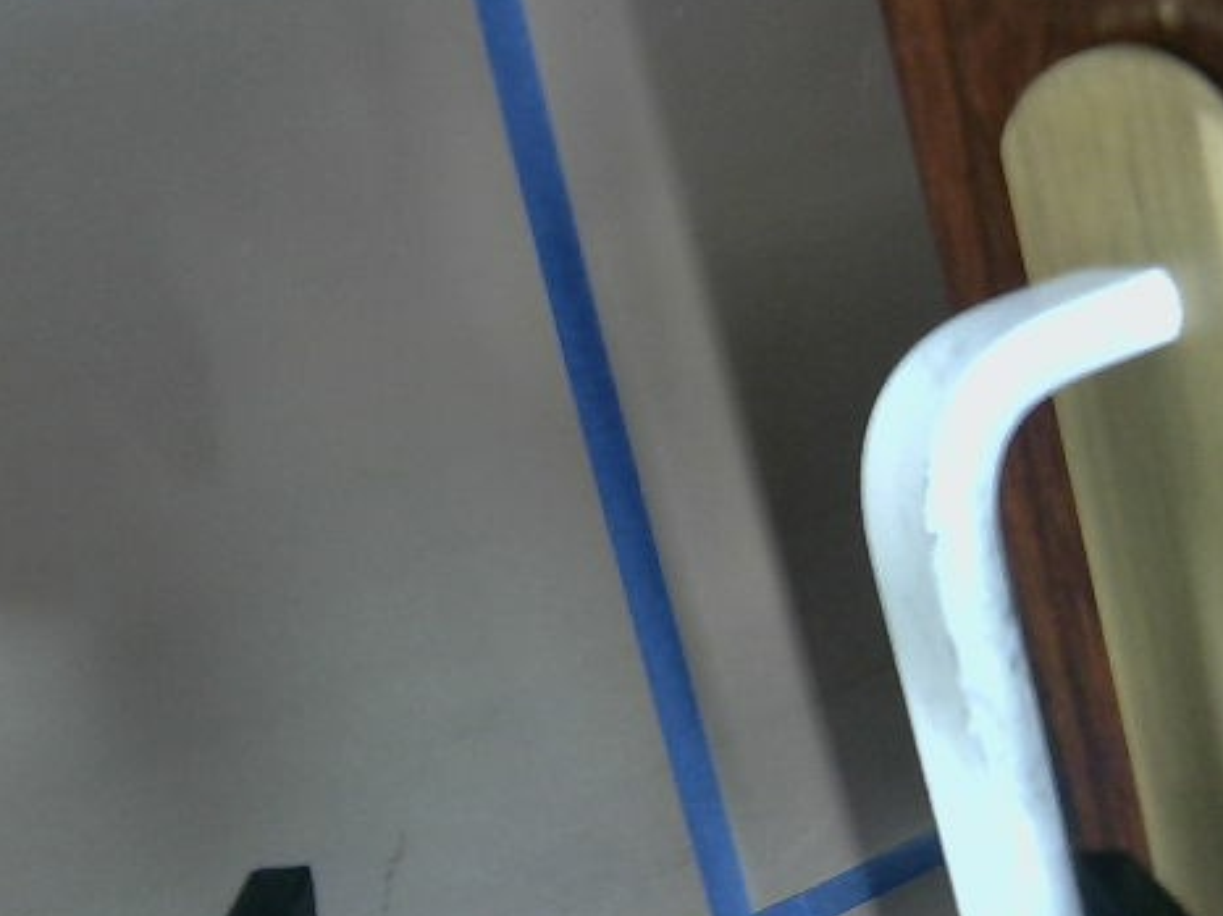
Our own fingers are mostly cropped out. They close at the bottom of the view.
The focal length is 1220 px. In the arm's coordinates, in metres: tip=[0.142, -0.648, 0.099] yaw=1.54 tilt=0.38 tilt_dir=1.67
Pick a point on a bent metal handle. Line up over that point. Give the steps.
Bent metal handle: pixel (953, 405)
Going straight down, the gripper lands at: (471, 699)
Error right in the picture ≈ 0.015 m
Error up in the picture ≈ 0.063 m
Picture right, in the arm's axes = (cos(yaw), sin(yaw)) = (cos(1.54), sin(1.54)) = (0.031, 1.000)
Picture up, in the arm's axes = (-sin(yaw), cos(yaw)) = (-1.000, 0.031)
Move = error right * picture right + error up * picture up = 0.015 * (0.031, 1.000) + 0.063 * (-1.000, 0.031) = (-0.063, 0.017) m
Goal = tip + move = (0.142, -0.648) + (-0.063, 0.017) = (0.079, -0.631) m
Distance to move = sqrt((-0.063)^2 + 0.017^2) = 0.065 m
Lined up before the move (within 0.02 m)? 0.065 >= 0.02, so no
